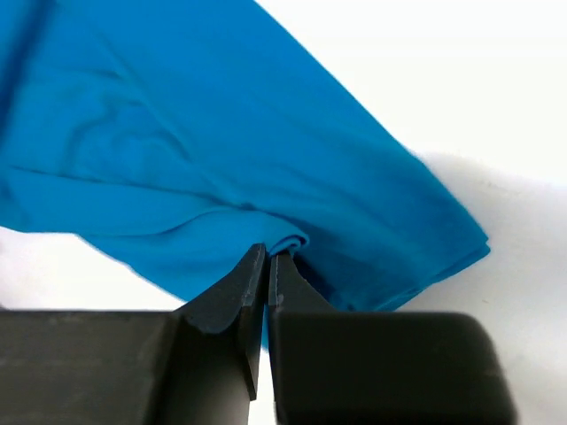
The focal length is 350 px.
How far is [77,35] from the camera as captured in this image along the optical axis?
9.91 inches

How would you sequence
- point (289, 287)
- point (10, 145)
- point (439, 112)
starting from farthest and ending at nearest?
point (10, 145) > point (439, 112) > point (289, 287)

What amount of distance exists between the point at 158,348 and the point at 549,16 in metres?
0.185

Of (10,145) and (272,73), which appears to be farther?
(10,145)

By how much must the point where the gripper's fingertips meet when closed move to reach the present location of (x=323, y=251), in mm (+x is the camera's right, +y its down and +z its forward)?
(29, 3, 52)

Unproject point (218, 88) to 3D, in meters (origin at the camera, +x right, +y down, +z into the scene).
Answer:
(-0.040, -0.080, 0.212)

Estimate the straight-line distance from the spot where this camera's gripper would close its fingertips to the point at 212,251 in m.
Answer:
0.090

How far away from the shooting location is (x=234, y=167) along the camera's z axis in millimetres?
216

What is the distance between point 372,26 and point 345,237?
10.9 cm

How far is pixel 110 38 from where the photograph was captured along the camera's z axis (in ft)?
0.773

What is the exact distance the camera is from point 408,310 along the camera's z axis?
0.653 ft

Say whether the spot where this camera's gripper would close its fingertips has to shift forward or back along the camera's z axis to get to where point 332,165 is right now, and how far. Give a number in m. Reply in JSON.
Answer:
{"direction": "forward", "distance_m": 0.043}

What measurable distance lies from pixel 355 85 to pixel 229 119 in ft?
0.258

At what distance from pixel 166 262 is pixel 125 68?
0.139 meters

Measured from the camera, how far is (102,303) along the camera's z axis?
1.089 feet

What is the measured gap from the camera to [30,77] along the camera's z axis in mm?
284

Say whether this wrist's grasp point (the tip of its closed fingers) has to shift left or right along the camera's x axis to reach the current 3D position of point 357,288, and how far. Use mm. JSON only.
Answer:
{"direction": "right", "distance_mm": 49}

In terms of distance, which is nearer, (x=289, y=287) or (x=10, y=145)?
(x=289, y=287)

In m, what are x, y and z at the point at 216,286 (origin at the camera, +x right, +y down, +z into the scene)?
(-0.019, 0.019, 0.099)

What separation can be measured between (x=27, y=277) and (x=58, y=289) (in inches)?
2.19

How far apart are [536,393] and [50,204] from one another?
0.380 m

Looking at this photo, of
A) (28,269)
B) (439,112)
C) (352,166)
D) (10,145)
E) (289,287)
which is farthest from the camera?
(28,269)

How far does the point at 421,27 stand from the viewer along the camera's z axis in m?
0.160

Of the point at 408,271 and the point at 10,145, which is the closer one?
the point at 408,271

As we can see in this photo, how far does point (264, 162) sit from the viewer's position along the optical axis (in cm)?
20.8

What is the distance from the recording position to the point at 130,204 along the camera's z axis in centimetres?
26.0

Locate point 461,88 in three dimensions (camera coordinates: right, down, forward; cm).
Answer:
(8.2, -6.0, 15.9)
